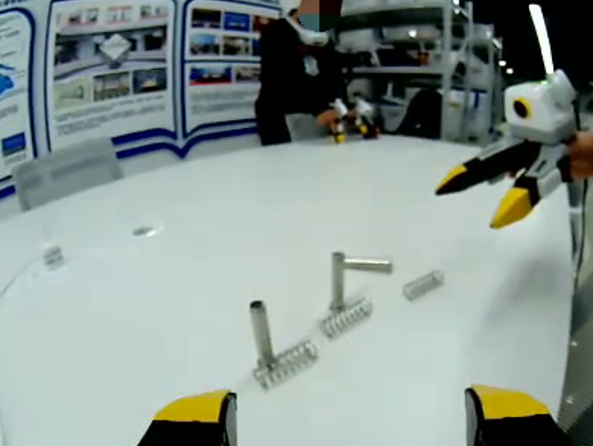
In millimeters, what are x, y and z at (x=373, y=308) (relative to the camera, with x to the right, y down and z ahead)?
(73, 82, 297)

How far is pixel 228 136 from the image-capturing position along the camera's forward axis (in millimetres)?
2588

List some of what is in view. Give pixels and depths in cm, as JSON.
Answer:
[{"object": "person", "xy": [303, 69], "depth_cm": 149.6}]

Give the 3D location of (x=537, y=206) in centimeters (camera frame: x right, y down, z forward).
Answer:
(53.6, -4.7, 57.7)

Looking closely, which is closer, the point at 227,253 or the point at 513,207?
the point at 513,207

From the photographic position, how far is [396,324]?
27.1 cm

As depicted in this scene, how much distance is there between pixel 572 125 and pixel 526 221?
306 millimetres

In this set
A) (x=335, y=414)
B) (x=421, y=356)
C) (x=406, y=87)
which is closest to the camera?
(x=335, y=414)

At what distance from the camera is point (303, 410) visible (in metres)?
0.193

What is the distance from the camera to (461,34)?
7.679ft

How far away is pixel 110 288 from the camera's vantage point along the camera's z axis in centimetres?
34.7

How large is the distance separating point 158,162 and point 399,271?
88.16 inches

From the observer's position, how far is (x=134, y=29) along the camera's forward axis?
5.641ft

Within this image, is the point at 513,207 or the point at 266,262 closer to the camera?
the point at 513,207

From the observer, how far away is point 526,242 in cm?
40.8

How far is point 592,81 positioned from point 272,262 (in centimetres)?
524.7

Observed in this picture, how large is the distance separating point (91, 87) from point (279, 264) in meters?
2.073

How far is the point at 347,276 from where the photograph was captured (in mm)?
357
